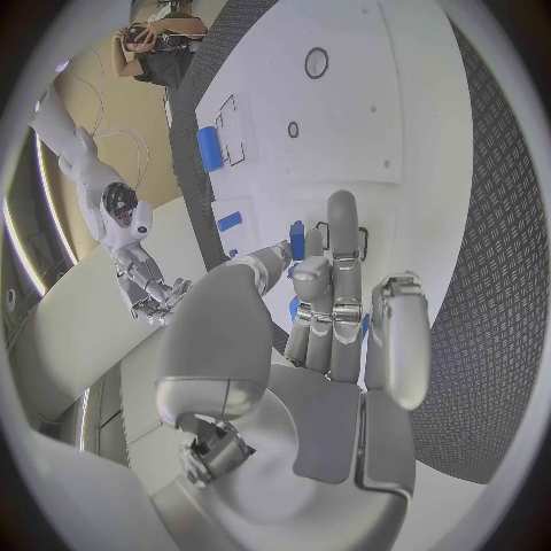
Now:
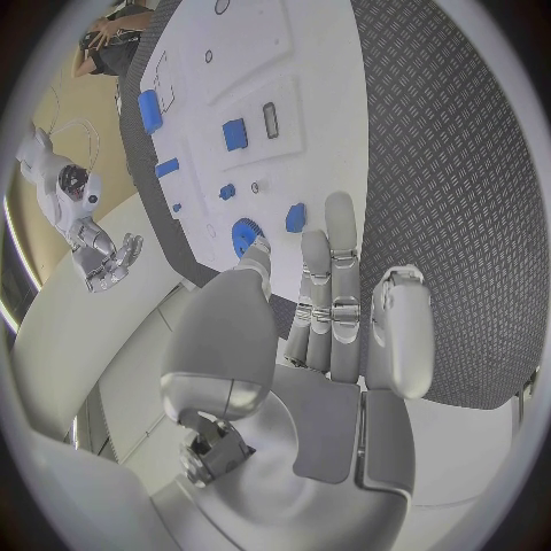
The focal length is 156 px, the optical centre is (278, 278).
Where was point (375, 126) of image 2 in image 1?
[451, 284]
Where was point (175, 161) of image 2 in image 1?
[237, 215]
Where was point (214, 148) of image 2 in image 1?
[286, 226]
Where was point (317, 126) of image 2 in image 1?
[402, 269]
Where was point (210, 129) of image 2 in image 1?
[285, 206]
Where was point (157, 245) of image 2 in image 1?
[196, 248]
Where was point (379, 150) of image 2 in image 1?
[447, 303]
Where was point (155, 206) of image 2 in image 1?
[204, 229]
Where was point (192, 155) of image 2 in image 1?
[257, 216]
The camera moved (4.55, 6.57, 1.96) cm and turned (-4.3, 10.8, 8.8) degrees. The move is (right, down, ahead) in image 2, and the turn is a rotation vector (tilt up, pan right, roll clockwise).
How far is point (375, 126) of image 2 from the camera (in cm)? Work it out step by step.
In image 1: (451, 284)
Lens distortion: too large to triangulate
Estimated depth ≈ 8.0 cm
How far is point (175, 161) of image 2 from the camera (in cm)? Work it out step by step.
In image 1: (237, 215)
Lens distortion: too large to triangulate
Estimated depth ≈ 18.5 cm
